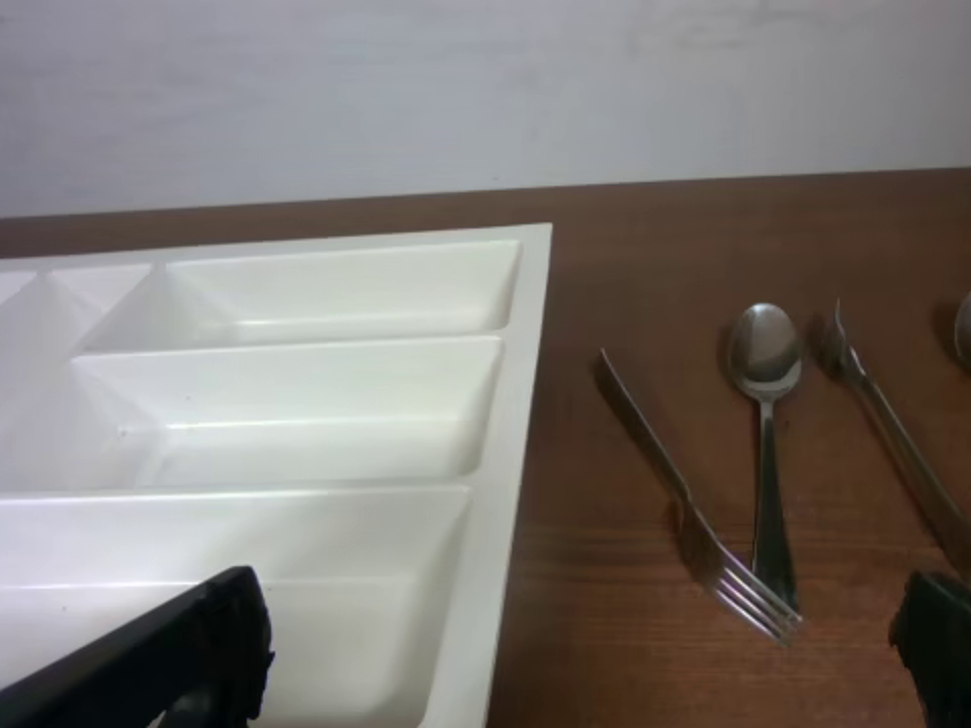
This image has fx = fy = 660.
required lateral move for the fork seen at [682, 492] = right
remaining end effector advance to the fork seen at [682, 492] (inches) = 7
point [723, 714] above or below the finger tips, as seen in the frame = below
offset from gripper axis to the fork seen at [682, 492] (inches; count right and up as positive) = (2, -4)
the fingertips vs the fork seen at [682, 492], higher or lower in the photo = lower
